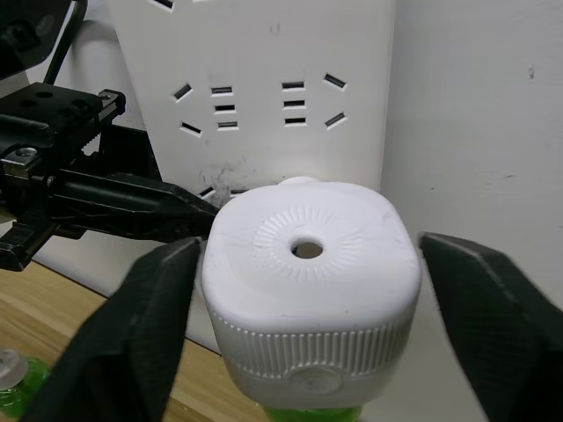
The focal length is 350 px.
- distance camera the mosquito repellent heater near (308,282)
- 83mm
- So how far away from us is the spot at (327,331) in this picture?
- 76mm
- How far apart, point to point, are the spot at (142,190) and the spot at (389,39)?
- 99mm
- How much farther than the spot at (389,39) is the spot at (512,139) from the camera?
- 53mm
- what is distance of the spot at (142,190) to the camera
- 127mm
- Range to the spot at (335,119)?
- 118mm
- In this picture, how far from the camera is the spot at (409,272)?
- 84mm
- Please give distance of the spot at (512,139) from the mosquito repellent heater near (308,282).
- 132mm
